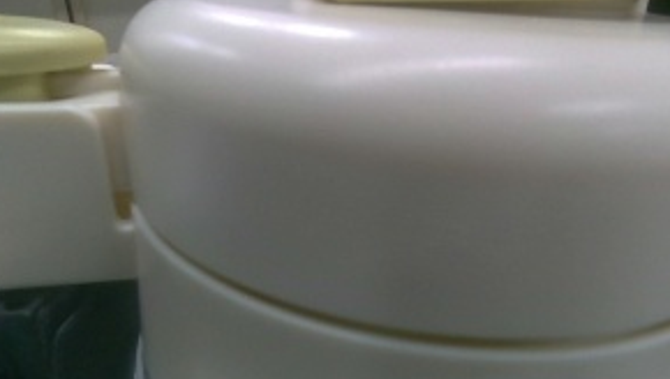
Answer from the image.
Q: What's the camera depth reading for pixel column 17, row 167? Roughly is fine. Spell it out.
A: fifty-three millimetres
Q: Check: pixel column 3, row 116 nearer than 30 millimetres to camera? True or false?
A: false
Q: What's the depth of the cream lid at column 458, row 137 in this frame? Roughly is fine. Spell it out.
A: thirty-four millimetres
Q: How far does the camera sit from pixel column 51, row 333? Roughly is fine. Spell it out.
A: fifty-seven millimetres
